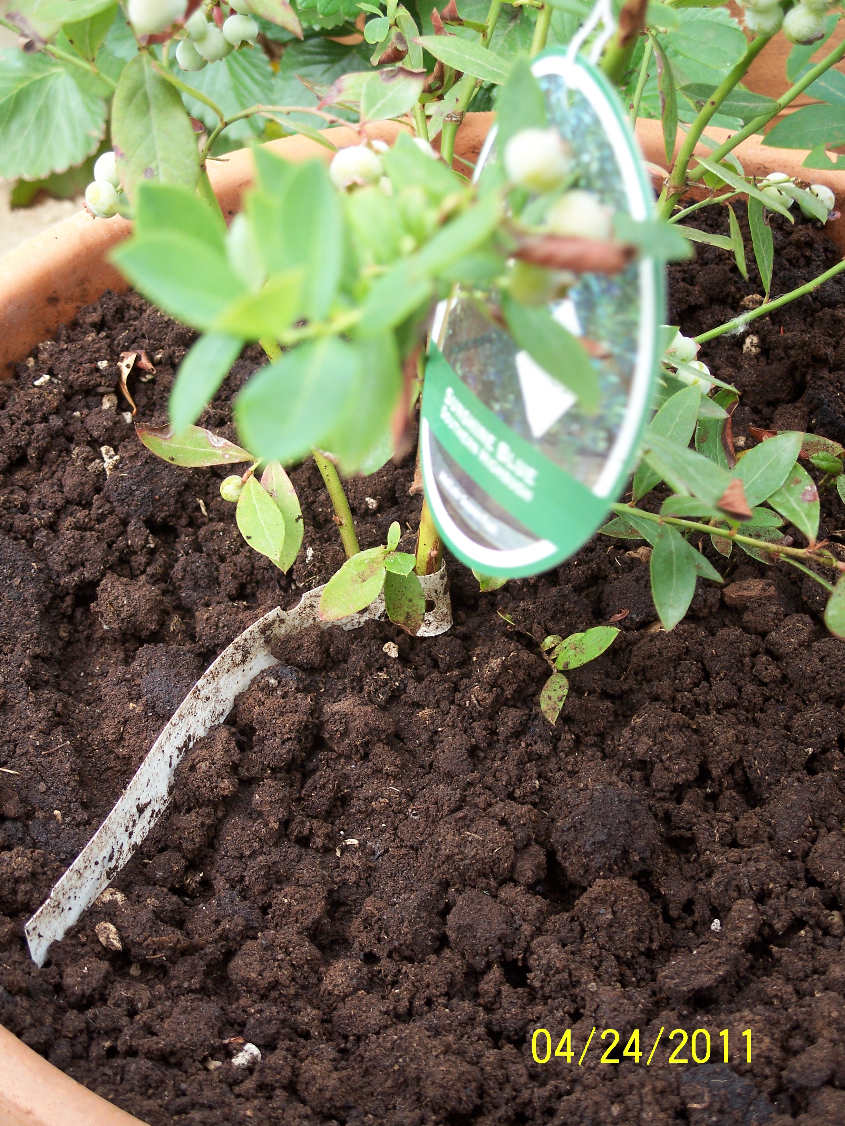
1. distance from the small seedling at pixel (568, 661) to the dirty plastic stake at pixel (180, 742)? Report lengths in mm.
Approximately 123 millimetres
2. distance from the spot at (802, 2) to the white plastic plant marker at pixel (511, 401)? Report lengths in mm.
Approximately 137 millimetres
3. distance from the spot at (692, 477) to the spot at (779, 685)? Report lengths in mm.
Approximately 134 millimetres
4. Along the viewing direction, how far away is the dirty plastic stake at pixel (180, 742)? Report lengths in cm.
Approximately 41.1 centimetres
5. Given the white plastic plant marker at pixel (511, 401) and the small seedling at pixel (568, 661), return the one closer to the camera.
The white plastic plant marker
